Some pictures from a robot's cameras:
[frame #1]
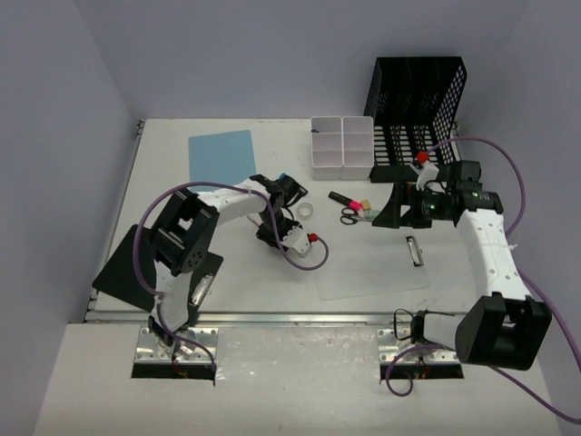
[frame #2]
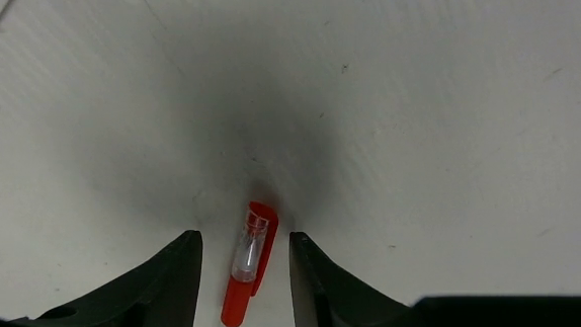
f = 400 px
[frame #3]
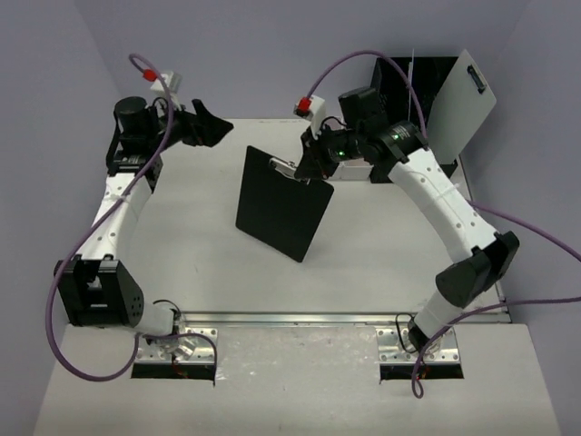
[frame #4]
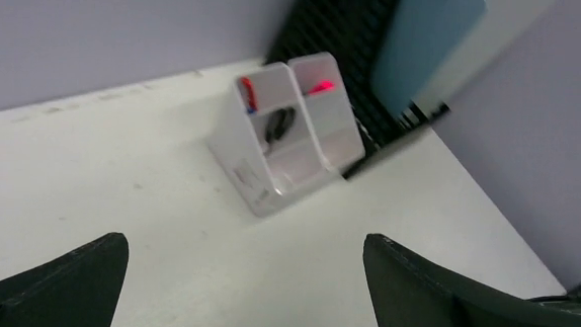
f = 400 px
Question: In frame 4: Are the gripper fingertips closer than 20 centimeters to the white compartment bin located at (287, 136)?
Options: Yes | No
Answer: No

